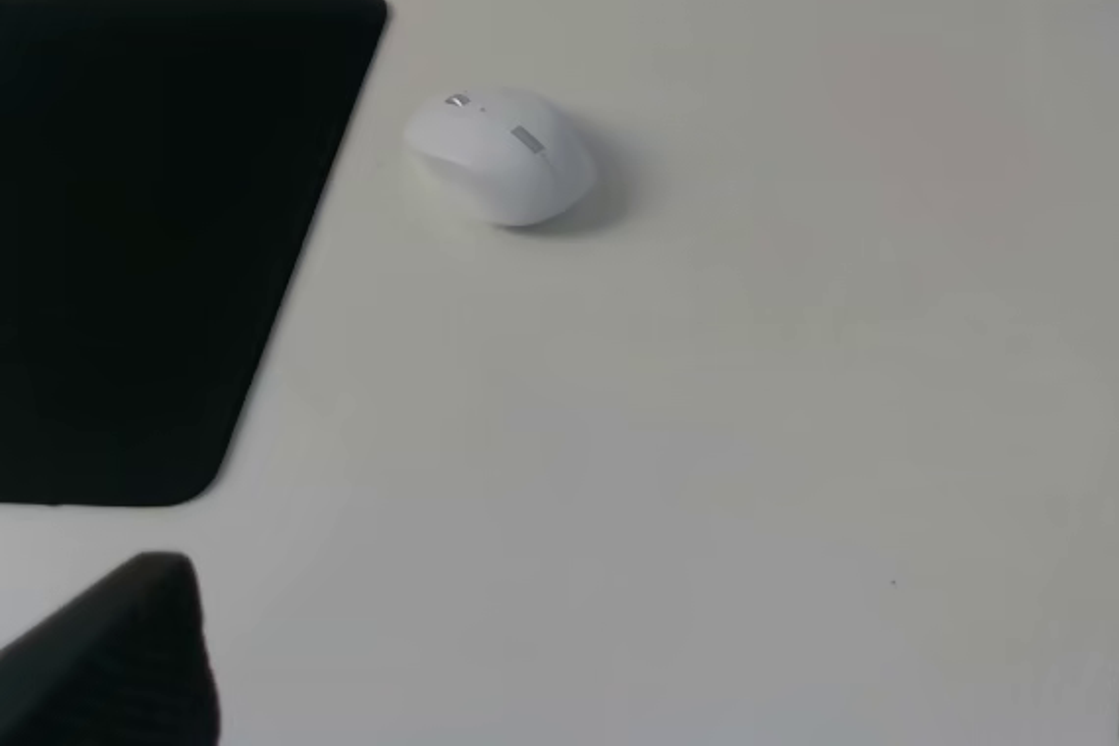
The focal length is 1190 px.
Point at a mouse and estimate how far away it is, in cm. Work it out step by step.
Location: (501, 154)
Endpoints: (456, 199), (552, 104)
Size in the image = √((552 − 456)² + (199 − 104)²) = 135 px
Physical size ≈ 6.0 cm
Depth = focal length × physical size ÷ size in the image = 1190 × 6.0 ÷ 135 = 52.9 cm
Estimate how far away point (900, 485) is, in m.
0.427
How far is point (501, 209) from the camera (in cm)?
50.3
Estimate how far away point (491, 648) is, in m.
0.391
